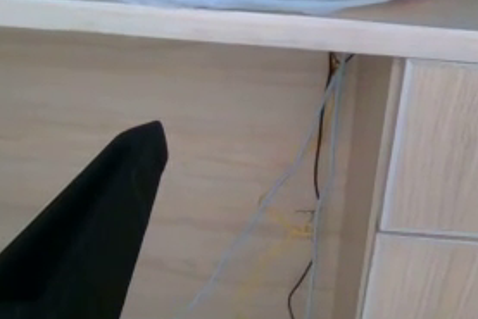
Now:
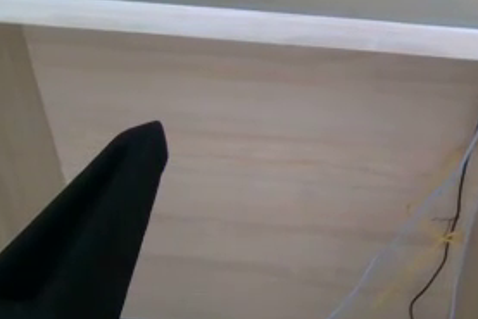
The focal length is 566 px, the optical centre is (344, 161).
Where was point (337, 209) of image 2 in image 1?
[199, 200]
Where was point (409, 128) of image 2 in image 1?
[253, 118]
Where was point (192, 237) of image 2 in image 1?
hidden
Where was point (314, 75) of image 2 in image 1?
[149, 64]
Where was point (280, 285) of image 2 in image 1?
[160, 277]
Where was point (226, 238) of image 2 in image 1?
hidden
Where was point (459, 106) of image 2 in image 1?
[298, 95]
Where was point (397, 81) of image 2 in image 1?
[232, 71]
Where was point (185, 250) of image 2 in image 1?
hidden
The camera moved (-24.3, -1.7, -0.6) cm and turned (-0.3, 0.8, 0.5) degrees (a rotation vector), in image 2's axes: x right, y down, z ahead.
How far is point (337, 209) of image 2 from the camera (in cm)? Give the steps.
Match in image 1: (199, 200)
Lens distortion: small
Corrected for the turn = (199, 200) rotated by (0.3, -0.8, -0.5) degrees = (191, 198)
Disparity in x = 191 − 337 = -146 px
Pixels from centre = 191 − 344 = -153 px
Depth = (focal length × move right − pixels from centre × move ahead) ÷ disparity = (566 × (-24.3) − (-153) × (-0.6)) ÷ (-146) = (-13753.8 − 91.8) ÷ (-146) = -13845.6 ÷ (-146) = 94.8 cm
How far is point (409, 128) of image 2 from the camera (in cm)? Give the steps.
Match in image 1: (253, 118)
Lens distortion: small
Corrected for the turn = (253, 118) rotated by (0.3, -0.8, -0.5) degrees = (244, 116)
Disparity in x = 244 − 409 = -165 px
Pixels from centre = 244 − 344 = -100 px
Depth = (focal length × move right − pixels from centre × move ahead) ÷ disparity = (566 × (-24.3) − (-100) × (-0.6)) ÷ (-165) = (-13753.8 − 60) ÷ (-165) = -13813.8 ÷ (-165) = 83.7 cm
